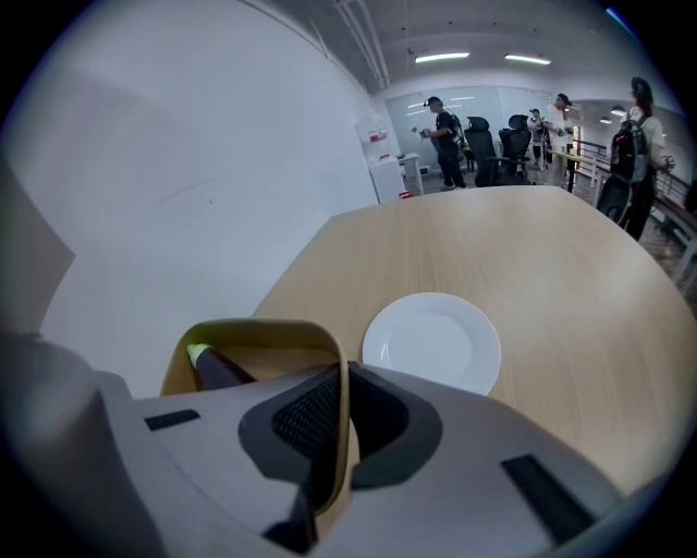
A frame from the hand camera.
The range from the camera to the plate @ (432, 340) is 7.0 inches.
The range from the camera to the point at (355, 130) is 47.3 inches.
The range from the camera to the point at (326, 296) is 12.6 inches.
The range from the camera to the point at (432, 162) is 137.4 inches.
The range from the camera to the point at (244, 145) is 13.0 inches.
